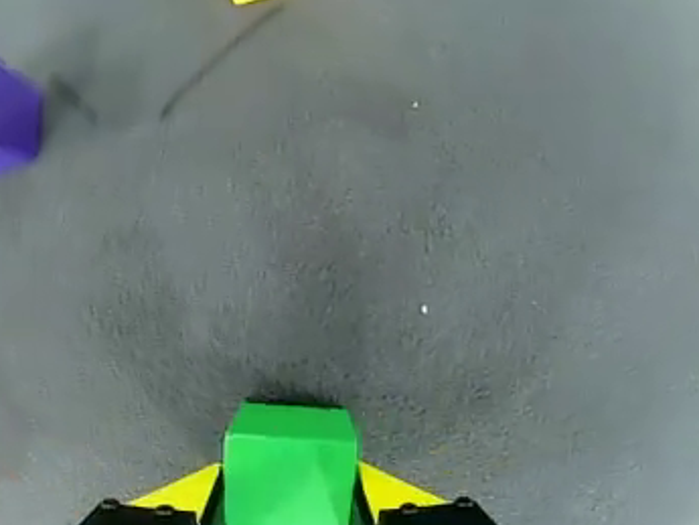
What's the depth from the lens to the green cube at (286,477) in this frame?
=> About 83 mm from the camera.
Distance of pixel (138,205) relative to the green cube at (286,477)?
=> approx 91 mm
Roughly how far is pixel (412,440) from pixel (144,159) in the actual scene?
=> I get 120 mm.
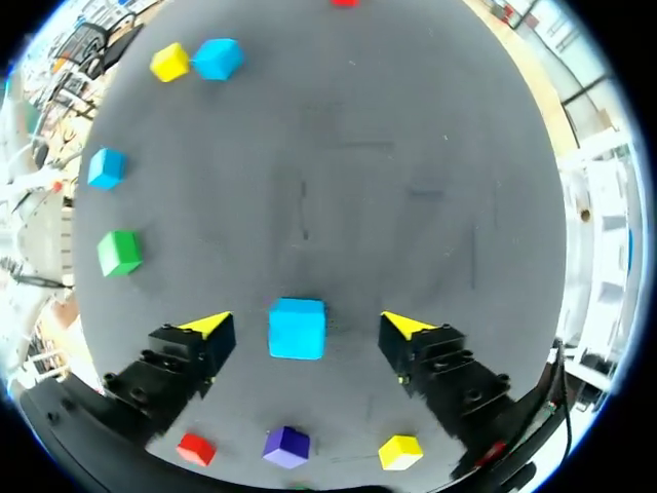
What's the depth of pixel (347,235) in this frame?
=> About 142 mm from the camera.
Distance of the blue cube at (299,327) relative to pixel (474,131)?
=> approx 211 mm
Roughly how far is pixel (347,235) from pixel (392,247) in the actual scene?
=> I get 32 mm.
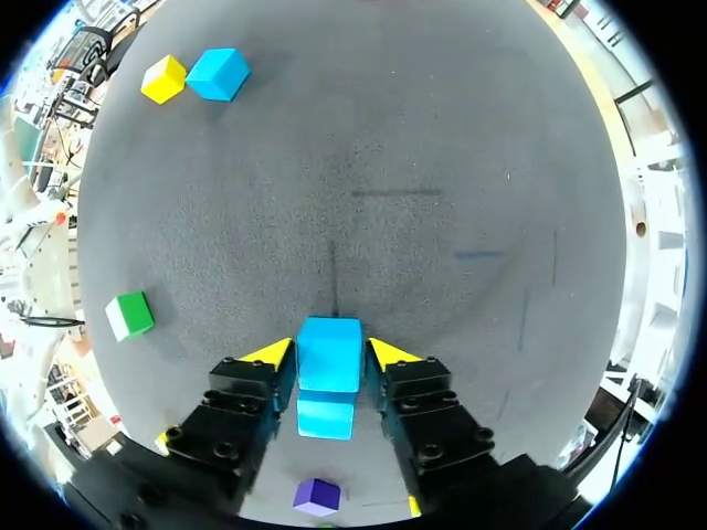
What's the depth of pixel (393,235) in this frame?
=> About 123 mm from the camera.
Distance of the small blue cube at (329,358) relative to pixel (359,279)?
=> approx 46 mm
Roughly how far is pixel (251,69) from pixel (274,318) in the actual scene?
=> I get 180 mm.
